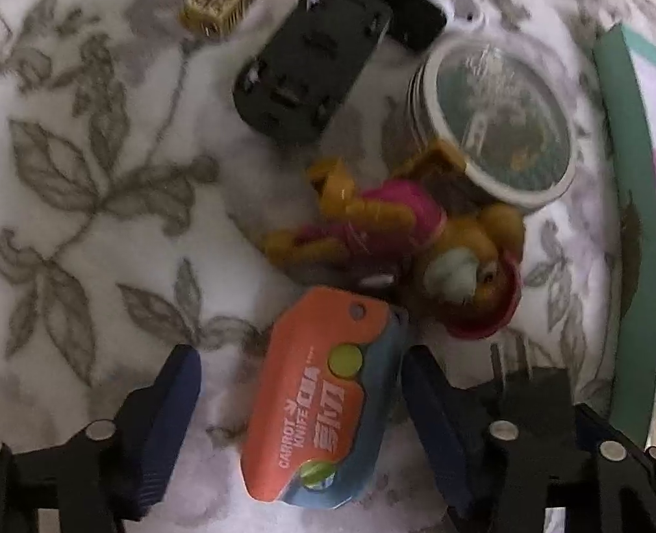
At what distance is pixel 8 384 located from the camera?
11.0cm

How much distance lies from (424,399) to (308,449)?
37 millimetres

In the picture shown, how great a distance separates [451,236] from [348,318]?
0.04 m

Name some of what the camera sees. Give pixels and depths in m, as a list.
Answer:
- round tin (501, 123): 0.127 m
- orange toy knife (313, 408): 0.110 m

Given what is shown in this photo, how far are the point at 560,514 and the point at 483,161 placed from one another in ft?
0.56

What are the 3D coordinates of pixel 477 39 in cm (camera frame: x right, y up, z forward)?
(5.7, 8.3, 12.4)

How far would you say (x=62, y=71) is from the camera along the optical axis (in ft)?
0.41

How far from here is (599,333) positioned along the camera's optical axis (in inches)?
6.11

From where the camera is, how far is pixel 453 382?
0.14 meters

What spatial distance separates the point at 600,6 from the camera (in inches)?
7.47

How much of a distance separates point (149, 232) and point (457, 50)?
0.13 m

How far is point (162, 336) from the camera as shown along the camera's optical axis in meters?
0.12

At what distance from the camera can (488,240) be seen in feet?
0.37

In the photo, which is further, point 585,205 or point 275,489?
point 585,205

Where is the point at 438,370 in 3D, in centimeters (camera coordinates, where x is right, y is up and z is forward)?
(3.1, -2.8, 10.4)

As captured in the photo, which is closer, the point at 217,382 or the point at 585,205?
the point at 217,382

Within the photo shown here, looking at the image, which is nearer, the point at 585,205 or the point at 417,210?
the point at 417,210

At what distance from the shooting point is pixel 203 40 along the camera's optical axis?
0.14 metres
